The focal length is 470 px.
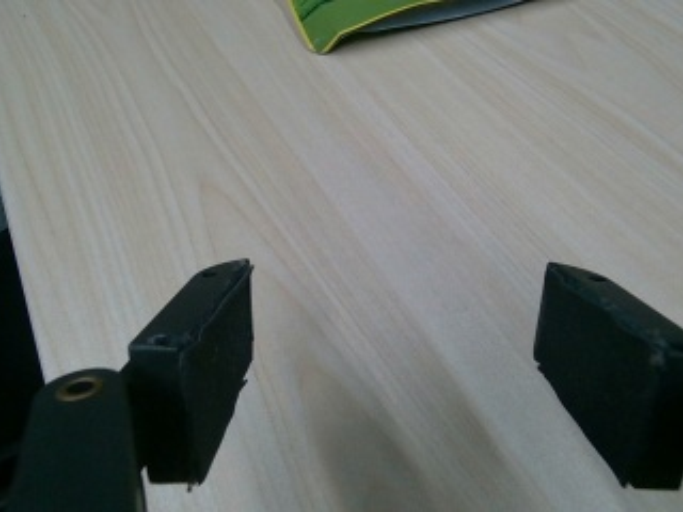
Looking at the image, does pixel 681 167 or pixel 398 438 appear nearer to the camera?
pixel 398 438

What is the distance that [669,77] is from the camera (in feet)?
0.638

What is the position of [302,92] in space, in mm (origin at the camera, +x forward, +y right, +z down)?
(203, -17, -71)

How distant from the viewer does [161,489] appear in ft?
0.332

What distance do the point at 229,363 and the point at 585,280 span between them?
6.7cm

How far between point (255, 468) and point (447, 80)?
6.68 inches

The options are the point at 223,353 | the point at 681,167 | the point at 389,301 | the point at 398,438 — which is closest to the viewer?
the point at 223,353

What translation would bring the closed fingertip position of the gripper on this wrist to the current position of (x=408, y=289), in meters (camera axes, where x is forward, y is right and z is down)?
(0.038, 0.011, 0.004)

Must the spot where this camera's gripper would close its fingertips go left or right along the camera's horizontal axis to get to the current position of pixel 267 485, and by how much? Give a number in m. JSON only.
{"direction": "left", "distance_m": 0.030}

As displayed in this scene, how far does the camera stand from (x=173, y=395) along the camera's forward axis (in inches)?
2.63

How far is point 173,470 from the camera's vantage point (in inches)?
2.77

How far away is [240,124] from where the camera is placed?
194mm

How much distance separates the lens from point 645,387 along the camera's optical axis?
67 millimetres

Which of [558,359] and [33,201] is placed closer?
[558,359]

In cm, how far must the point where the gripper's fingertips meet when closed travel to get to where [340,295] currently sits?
4.0

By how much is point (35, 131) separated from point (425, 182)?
166 mm

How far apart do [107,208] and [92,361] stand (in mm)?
60

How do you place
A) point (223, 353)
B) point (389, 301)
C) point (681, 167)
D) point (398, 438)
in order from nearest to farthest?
1. point (223, 353)
2. point (398, 438)
3. point (389, 301)
4. point (681, 167)

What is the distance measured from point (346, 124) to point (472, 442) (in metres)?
0.128

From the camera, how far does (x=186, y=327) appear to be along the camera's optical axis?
7.1 centimetres

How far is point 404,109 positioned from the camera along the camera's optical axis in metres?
0.193

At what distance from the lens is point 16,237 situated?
16.9 centimetres

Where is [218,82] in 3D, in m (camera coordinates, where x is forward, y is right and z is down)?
(0.210, -0.055, -0.078)

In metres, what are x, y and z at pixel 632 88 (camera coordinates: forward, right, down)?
(0.192, 0.123, -0.071)

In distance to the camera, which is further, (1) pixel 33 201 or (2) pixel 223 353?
(1) pixel 33 201

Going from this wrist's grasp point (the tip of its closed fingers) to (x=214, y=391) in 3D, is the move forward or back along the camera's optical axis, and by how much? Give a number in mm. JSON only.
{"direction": "back", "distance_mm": 35}

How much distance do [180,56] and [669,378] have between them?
0.750 feet
